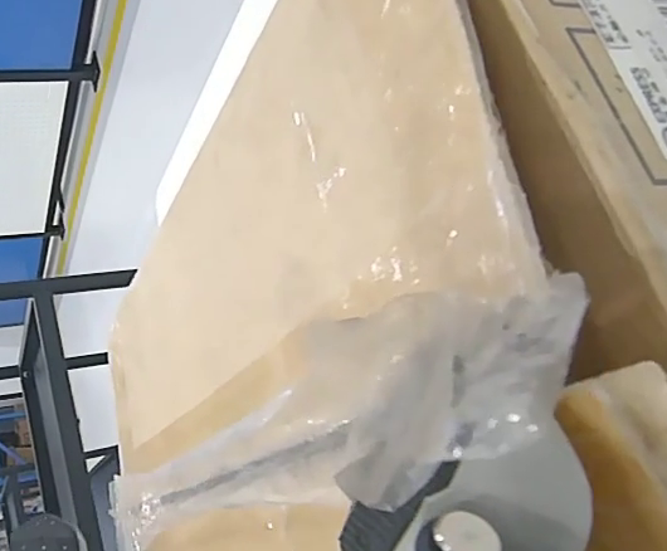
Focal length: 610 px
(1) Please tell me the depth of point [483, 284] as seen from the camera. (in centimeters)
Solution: 12 centimeters
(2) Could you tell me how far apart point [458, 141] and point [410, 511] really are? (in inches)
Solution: 3 inches
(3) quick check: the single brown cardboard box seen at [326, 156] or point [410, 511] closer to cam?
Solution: point [410, 511]
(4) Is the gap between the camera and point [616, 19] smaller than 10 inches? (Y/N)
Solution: Y
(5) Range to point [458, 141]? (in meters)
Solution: 0.13 meters
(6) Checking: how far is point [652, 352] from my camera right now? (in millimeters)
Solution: 112 millimeters
